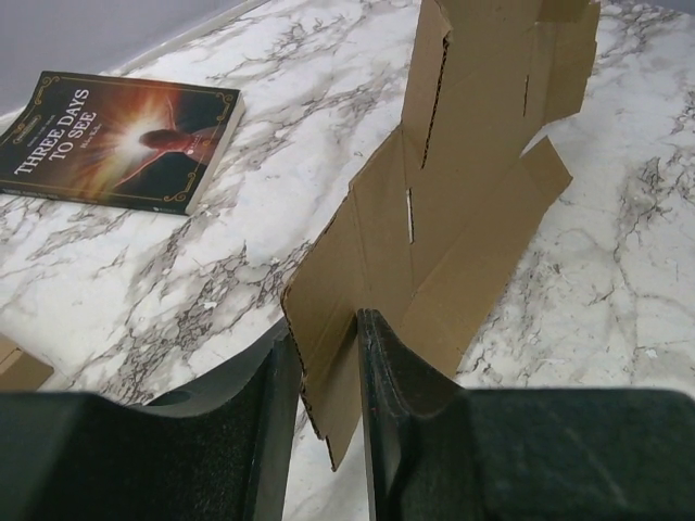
<question>How much space is there between your fingertips and the book located at (98, 140)?
(a) 34.8cm (b) 48.9cm</question>
<answer>a</answer>
<question>Moving forward 4cm along where it's aimed, does the hand stay short of the plain brown cardboard box located at (426, 239)?
(a) Yes (b) No</question>
<answer>a</answer>
<question>distance left right from fingers to the plain brown cardboard box located at (426, 239)?
(a) 4.6cm left (b) 4.6cm right</question>
<answer>b</answer>
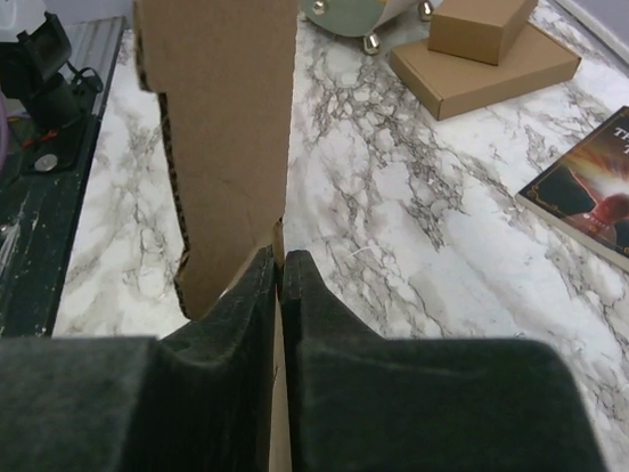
<question>How much space is there between your fingertips and the book located at (602, 193)?
(a) 20.4cm (b) 91.5cm (c) 43.2cm (d) 193.7cm</question>
<answer>c</answer>
